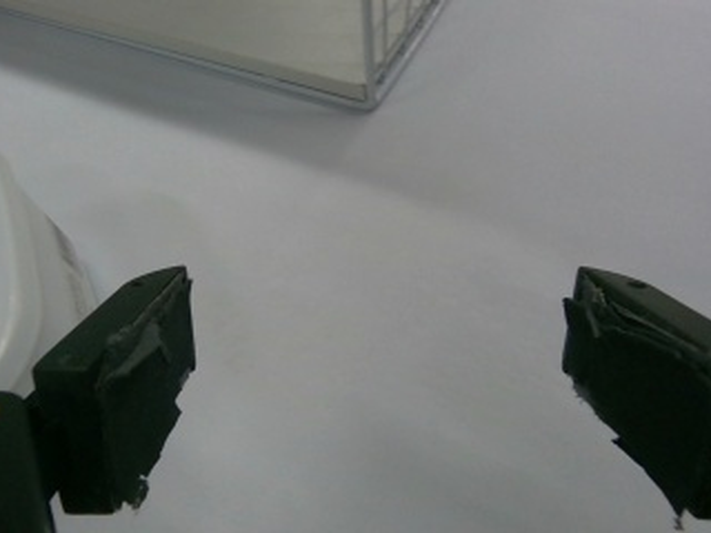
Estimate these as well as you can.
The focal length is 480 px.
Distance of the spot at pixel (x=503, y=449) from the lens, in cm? 16.1 centimetres
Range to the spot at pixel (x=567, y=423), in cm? 16.5 centimetres
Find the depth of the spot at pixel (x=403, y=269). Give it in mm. 199 millimetres
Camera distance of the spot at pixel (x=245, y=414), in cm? 17.1 centimetres
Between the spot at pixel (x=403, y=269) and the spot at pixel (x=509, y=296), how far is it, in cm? 4.3 centimetres
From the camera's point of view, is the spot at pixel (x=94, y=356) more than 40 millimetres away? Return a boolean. true
